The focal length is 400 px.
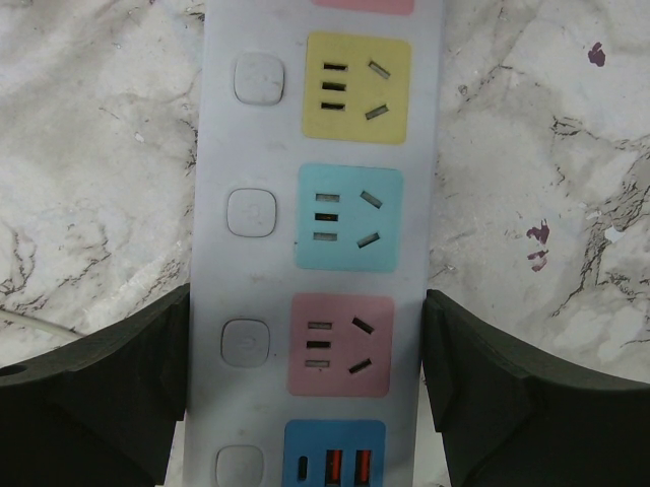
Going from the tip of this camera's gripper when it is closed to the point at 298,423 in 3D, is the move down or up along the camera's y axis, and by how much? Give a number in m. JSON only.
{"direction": "down", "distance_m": 0.038}

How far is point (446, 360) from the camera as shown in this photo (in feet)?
0.381

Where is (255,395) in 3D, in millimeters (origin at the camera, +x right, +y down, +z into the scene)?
(-23, 47, 127)

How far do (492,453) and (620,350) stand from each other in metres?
0.128

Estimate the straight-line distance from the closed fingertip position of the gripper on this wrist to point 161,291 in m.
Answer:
0.059

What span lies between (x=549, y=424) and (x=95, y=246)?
15.7 centimetres

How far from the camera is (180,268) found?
15.6 centimetres

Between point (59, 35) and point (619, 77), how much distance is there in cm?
22.7

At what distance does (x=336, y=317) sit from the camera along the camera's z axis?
128mm

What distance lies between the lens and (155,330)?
0.107m

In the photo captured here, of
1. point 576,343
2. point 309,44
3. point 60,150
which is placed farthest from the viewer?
point 576,343

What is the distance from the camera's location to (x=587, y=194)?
169 mm

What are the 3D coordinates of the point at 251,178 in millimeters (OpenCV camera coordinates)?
(-24, -22, 125)

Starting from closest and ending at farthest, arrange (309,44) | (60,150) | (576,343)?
(309,44), (60,150), (576,343)

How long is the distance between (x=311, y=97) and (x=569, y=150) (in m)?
0.116

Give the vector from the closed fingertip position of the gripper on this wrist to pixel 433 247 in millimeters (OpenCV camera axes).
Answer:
(50, -19, 15)

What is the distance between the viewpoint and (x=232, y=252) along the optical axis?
125 mm

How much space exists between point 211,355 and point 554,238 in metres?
0.145

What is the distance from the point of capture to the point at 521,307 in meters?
0.169

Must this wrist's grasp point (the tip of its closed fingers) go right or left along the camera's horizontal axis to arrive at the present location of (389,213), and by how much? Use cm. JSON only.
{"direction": "right", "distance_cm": 2.6}

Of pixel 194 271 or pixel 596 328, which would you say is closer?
pixel 194 271

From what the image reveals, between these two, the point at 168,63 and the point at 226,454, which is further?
the point at 168,63

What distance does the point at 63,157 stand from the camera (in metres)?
0.151

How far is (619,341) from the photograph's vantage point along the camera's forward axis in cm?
17.3

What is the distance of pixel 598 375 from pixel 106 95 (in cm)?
17.7

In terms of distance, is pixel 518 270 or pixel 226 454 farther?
pixel 518 270

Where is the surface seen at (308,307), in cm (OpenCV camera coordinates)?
(-0.6, 1.9, 12.7)
